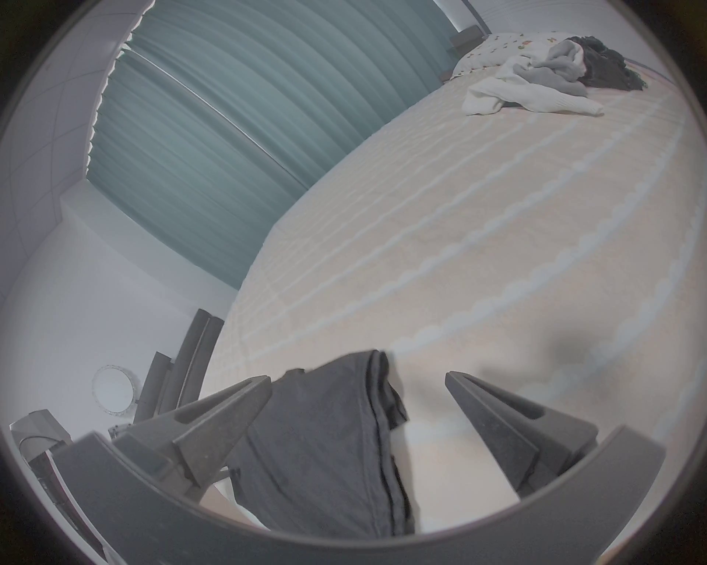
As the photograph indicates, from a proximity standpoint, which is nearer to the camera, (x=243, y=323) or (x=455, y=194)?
(x=455, y=194)

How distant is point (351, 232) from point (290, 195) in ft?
4.516

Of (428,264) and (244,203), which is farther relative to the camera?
(244,203)

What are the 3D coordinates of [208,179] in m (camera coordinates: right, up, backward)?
(-1.241, 0.889, -1.273)

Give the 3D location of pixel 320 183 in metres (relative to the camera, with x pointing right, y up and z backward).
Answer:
(-0.188, 0.570, -1.013)

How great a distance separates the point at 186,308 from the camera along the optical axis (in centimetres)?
166.0

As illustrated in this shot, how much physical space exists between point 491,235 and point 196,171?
2.026 metres

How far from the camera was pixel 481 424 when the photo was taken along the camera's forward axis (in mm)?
57

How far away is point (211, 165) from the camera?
1197 mm

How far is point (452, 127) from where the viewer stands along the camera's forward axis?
0.345 meters

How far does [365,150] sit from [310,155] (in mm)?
736

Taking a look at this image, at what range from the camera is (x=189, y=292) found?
1734 mm

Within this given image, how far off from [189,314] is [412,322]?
237.7cm

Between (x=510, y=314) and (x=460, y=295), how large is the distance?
47 millimetres

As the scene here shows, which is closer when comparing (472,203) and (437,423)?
(437,423)

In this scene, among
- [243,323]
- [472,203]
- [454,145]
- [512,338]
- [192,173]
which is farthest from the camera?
[192,173]

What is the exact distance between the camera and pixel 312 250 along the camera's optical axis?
18.59 inches

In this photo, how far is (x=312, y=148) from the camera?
1226 mm

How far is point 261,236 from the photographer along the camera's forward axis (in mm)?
1740

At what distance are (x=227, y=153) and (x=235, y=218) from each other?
59.9cm

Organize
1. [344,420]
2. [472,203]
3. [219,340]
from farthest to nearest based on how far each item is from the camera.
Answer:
[219,340], [472,203], [344,420]

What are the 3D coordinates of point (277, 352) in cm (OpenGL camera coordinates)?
(-13.8, -12.7, -32.4)

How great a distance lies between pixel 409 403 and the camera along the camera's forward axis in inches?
5.48
